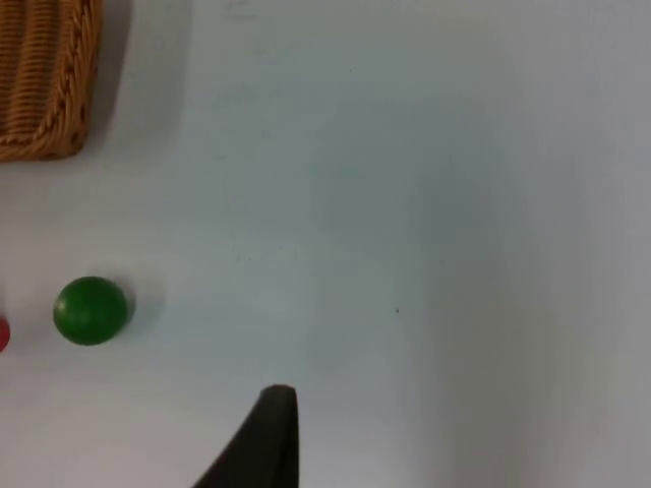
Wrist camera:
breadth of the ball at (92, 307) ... 4.4 cm
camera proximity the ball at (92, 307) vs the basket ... The ball
